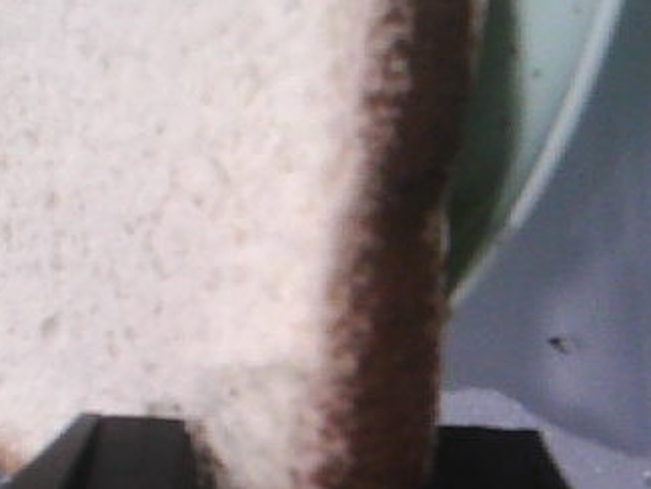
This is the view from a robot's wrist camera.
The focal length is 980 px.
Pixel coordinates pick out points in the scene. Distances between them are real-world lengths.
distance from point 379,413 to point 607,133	46 mm.
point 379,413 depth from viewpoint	100 mm.
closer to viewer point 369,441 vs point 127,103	Point 369,441.
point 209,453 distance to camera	115 mm.
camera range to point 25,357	154 mm.
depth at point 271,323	107 mm.
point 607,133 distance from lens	119 mm.
